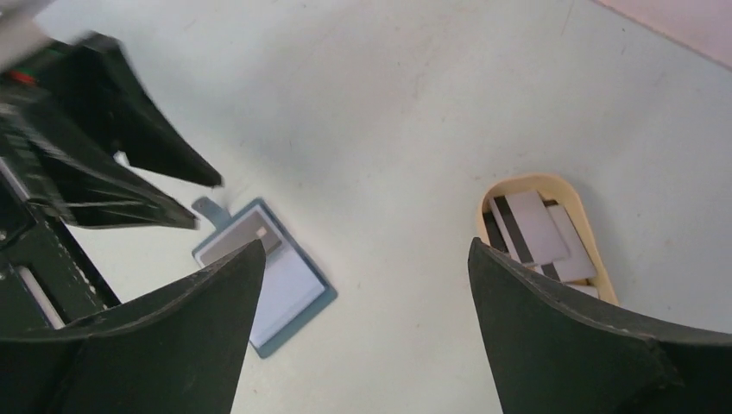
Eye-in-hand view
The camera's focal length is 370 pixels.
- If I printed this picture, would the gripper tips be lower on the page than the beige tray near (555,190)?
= yes
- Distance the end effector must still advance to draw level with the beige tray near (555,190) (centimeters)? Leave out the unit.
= 18.1
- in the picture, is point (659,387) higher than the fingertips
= no
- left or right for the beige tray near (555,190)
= right
